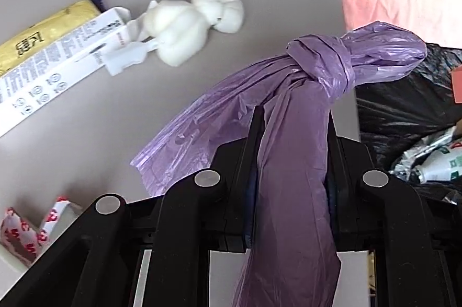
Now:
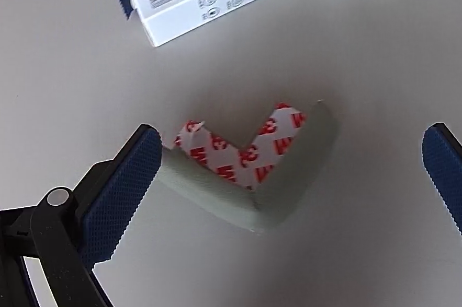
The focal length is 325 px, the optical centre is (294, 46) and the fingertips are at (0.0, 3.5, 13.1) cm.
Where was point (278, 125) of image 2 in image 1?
[58, 215]
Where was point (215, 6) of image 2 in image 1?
[27, 104]
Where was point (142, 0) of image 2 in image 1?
out of view
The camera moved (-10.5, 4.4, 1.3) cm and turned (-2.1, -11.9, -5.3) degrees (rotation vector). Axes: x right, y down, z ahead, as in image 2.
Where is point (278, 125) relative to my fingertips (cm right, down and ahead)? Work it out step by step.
Match in image 1: (58, 215)
Lens distortion: too large to triangulate
Depth ≈ 14.1 cm
Right of the camera = (x - centre x) · depth / focal length = (278 - 294) · 14.1 / 325 = -0.7 cm
Down from the camera = (y - centre y) · depth / focal length = (125 - 46) · 14.1 / 325 = 3.4 cm
From the fingertips = (right, down, depth) - fingertips = (-0.7, 3.4, 14.1) - (0.0, 3.5, 13.1) = (-0.7, -0.1, 1.0) cm
Between the fingers? maybe
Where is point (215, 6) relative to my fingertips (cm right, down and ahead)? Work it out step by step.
Match in image 1: (27, 104)
Lens distortion: too large to triangulate
Depth ≈ 19.1 cm
Right of the camera ≈ -4.7 cm
Down from the camera ≈ -2.5 cm
From the fingertips = (right, down, depth) - fingertips = (-4.7, -2.5, 19.1) - (0.0, 3.5, 13.1) = (-4.7, -6.0, 6.0) cm
Between the fingers? no
